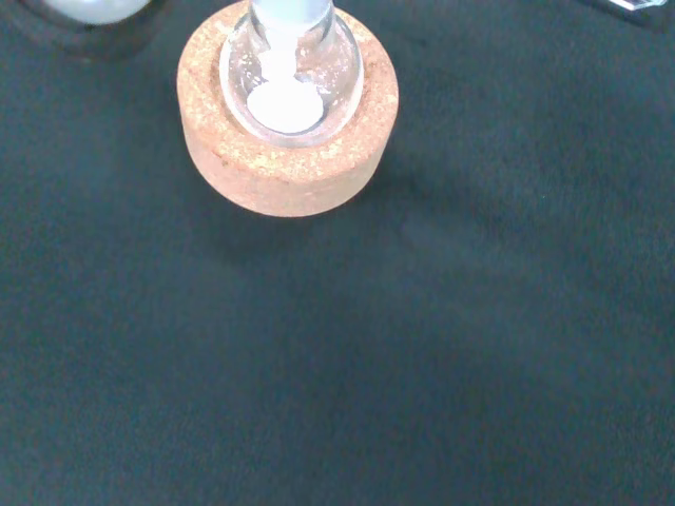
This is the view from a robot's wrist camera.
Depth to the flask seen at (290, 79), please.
About 8.5 in from the camera.
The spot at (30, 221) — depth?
About 8.9 in from the camera.
